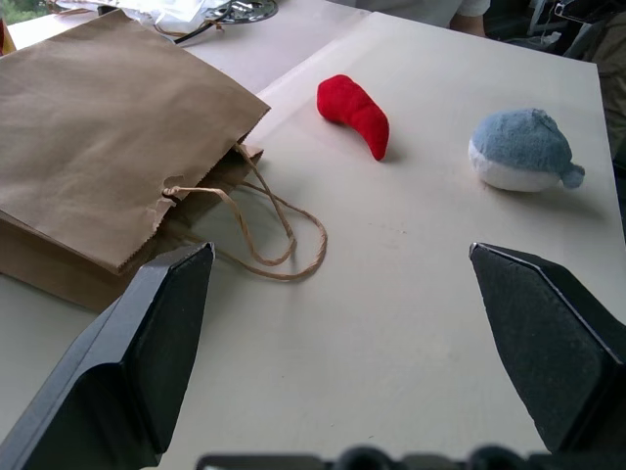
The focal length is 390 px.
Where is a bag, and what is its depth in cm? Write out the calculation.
Location: (108, 127)
Opposite edges: (17, 50), (175, 237)
Apparent size = √((175 - 17)² + (237 - 50)²) = 245 px
Physical size ≈ 16.6 cm
Distance = focal length · physical size / apparent size = 390 · 16.6 / 245 = 26.4 cm
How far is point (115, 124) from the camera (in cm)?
25.8
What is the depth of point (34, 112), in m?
0.240
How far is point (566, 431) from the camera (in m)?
0.067
